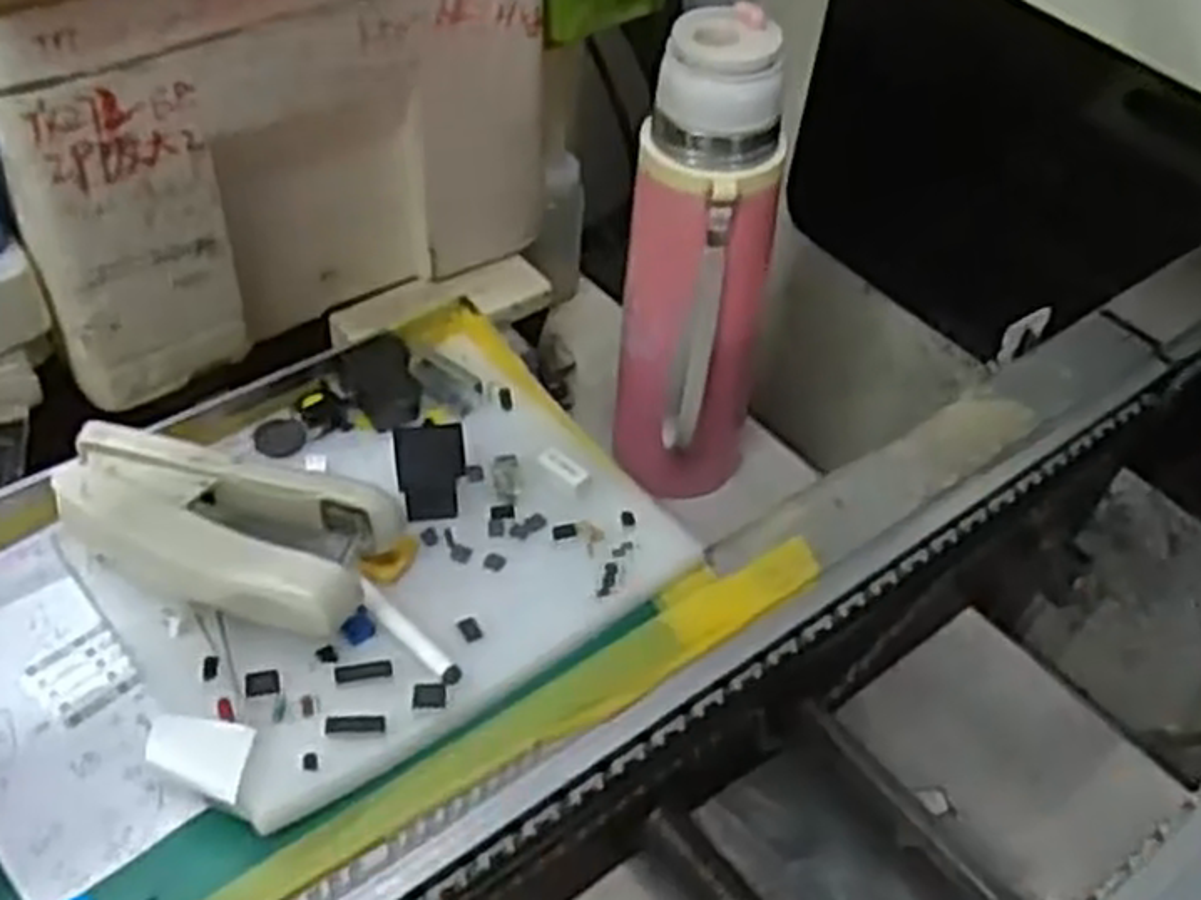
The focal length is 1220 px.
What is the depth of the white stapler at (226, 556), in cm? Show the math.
Edge pixels: (68, 463), (389, 550)
True size ≈ 11.6 cm
Size in the image = √((389 − 68)² + (550 − 463)²) = 333 px
Distance from the camera = focal length × true size ÷ size in the image = 1220 × 11.6 ÷ 333 = 42.5 cm
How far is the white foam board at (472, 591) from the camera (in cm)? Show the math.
Edge pixels: (145, 757), (611, 461)
True size ≈ 20.2 cm
Size in the image = √((611 − 145)² + (757 − 461)²) = 552 px
Distance from the camera = focal length × true size ÷ size in the image = 1220 × 20.2 ÷ 552 = 44.6 cm
